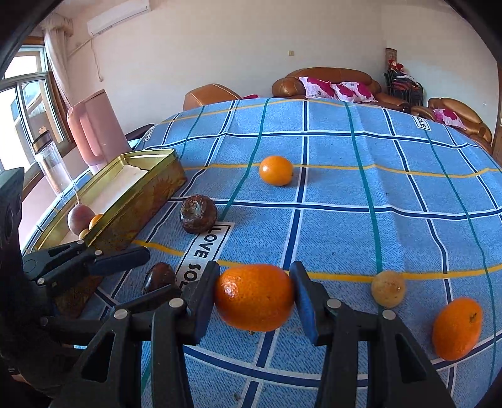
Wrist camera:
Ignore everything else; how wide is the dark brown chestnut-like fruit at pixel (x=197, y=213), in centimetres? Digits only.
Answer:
3.8
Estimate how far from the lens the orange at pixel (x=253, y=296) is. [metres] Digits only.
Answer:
0.087
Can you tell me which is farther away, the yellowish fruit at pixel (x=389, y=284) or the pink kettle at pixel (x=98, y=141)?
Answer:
pink kettle
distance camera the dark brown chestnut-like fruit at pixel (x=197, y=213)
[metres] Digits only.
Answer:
0.182
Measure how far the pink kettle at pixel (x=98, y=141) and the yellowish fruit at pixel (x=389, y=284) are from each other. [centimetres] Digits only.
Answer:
56.4
